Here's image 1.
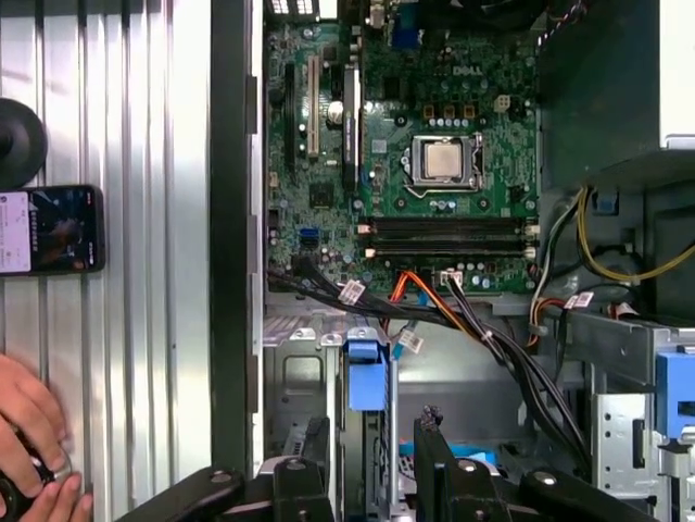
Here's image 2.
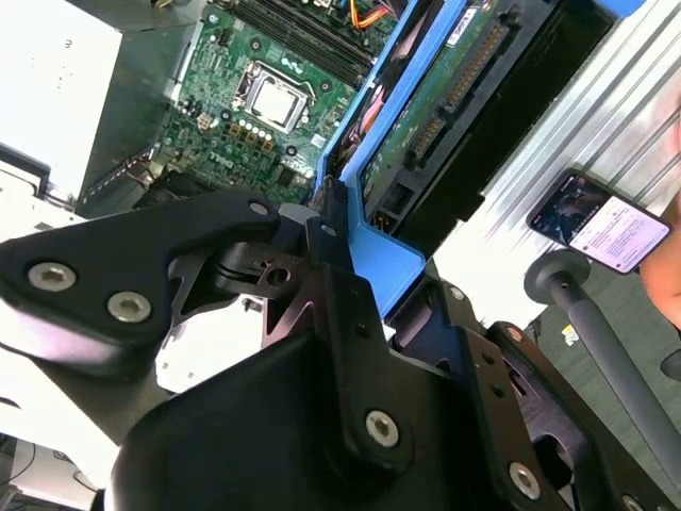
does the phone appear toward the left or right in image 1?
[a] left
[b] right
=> [a]
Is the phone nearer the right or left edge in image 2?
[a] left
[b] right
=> [b]
